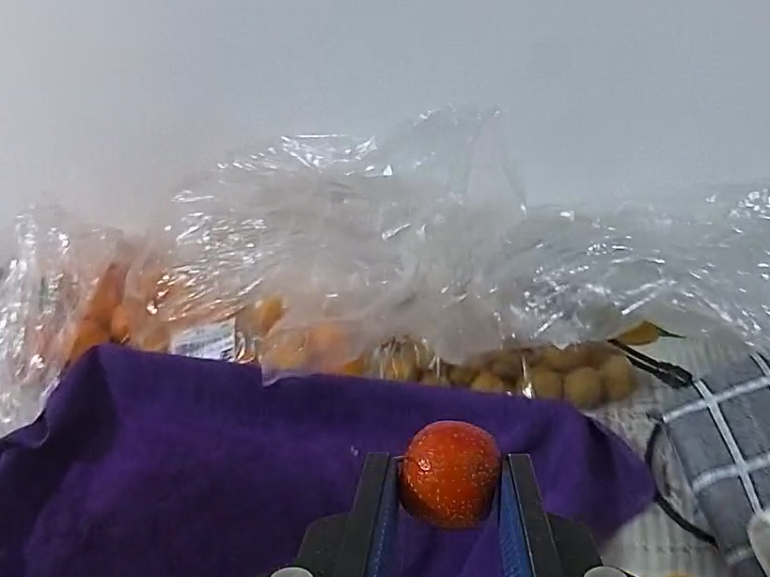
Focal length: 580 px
To push the purple towel at x=162, y=479 aside, should the gripper travel along the left or right part of the frame?
Left
Which side of the image, left or right, is farther from the purple towel at x=162, y=479?
Right
